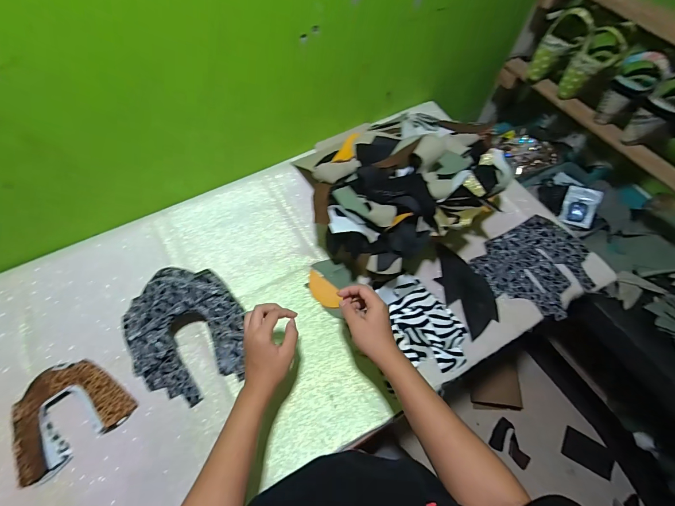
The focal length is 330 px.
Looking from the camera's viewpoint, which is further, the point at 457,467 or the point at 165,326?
the point at 165,326

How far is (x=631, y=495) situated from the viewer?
110.2 cm

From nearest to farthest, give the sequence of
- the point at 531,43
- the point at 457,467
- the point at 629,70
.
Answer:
the point at 457,467 < the point at 629,70 < the point at 531,43

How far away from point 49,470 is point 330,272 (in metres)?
0.537

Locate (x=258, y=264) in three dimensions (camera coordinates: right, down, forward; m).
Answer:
(-0.165, 0.024, 0.677)

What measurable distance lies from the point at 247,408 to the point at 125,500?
26.7 cm

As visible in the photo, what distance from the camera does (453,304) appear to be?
649 mm

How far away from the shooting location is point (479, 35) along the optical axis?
81.1 cm

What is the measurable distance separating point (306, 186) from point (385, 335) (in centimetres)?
44.1

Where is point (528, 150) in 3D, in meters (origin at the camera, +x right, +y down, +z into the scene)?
(0.513, -0.276, 0.905)

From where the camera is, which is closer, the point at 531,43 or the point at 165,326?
the point at 165,326

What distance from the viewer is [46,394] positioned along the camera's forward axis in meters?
0.509

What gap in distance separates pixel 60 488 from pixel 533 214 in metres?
0.982

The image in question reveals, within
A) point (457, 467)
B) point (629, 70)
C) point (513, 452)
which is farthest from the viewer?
point (513, 452)

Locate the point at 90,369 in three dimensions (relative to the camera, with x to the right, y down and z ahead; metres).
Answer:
(-0.408, 0.194, 0.532)

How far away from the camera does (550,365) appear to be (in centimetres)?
130.4

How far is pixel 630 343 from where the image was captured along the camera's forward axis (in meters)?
0.761

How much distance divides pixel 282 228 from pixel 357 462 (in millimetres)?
508

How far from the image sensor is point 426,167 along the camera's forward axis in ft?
1.927

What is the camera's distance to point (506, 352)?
128.3 cm

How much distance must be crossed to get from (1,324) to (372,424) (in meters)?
0.675

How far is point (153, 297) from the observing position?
528 millimetres

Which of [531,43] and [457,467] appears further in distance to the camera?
[531,43]
